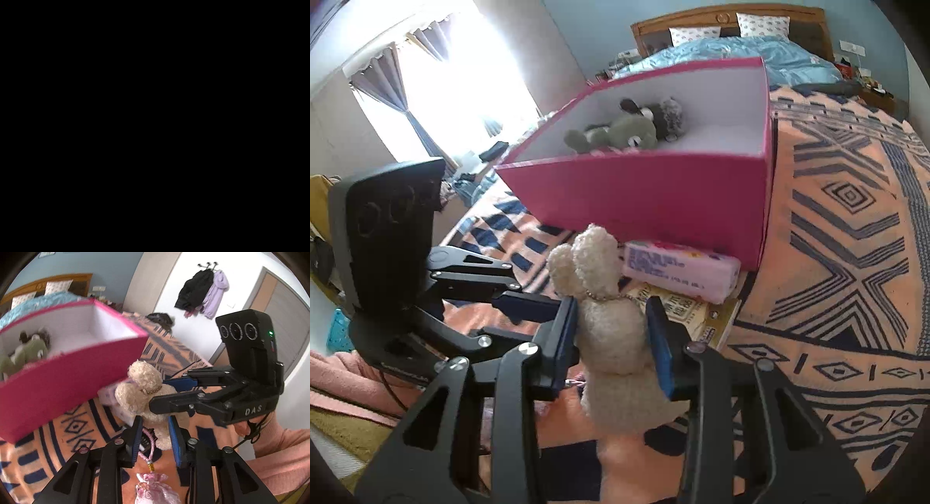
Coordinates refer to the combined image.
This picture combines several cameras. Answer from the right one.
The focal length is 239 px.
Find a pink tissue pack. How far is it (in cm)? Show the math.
Pixel: (682, 271)
Endpoints: (673, 292), (684, 246)
Size in the image = sqrt((684 - 673)^2 + (292 - 246)^2) = 47 px
True size: about 2.9 cm
Depth = focal length * true size / size in the image = 239 * 2.9 / 47 = 14.7 cm
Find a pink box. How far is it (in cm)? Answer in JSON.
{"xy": [658, 201], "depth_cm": 15.7}
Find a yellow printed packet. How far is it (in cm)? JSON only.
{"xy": [701, 316], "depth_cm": 12.9}
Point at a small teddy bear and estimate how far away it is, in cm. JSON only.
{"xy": [610, 329], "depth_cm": 10.2}
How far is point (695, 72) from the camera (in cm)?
24.8
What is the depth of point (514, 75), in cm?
193.2
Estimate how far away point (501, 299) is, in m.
0.13
